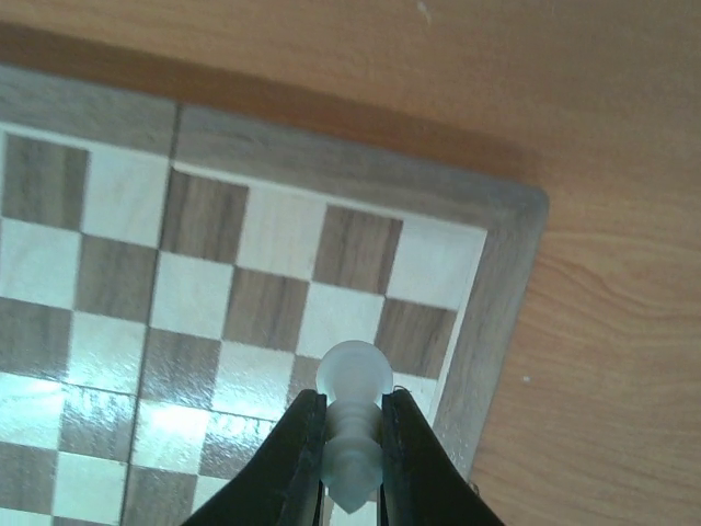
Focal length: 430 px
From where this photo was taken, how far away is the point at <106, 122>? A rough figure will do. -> 0.15 meters.
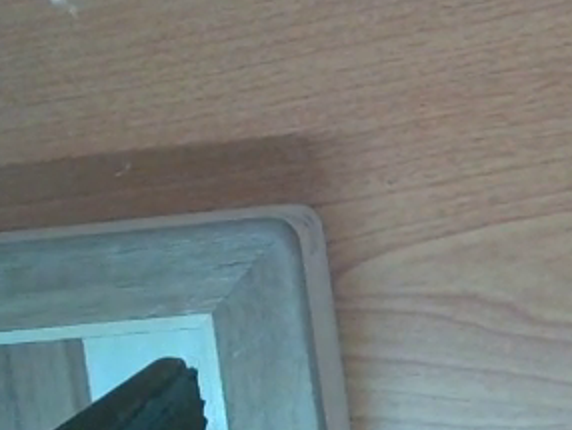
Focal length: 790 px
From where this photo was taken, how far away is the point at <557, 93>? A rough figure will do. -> 0.18 meters.
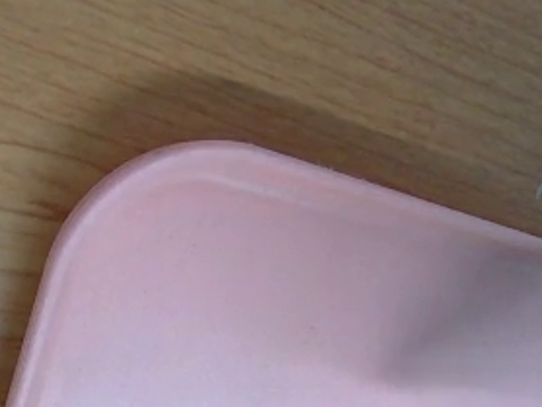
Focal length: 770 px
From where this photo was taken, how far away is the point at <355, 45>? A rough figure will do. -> 0.18 meters.
